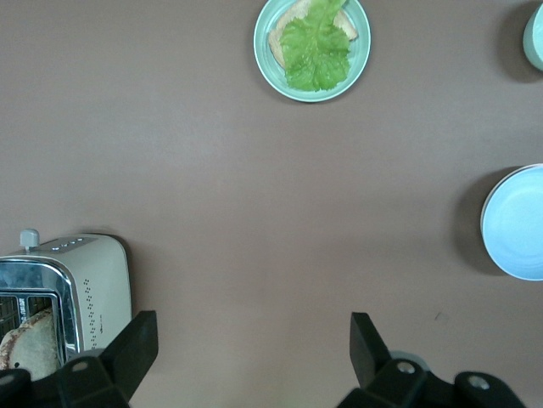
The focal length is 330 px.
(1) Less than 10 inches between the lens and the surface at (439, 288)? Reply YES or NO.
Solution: NO
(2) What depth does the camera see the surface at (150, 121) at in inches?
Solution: About 23.7 inches
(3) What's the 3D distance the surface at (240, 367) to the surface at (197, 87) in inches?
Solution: About 21.6 inches
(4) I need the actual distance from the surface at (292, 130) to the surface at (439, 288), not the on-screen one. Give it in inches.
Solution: About 16.2 inches
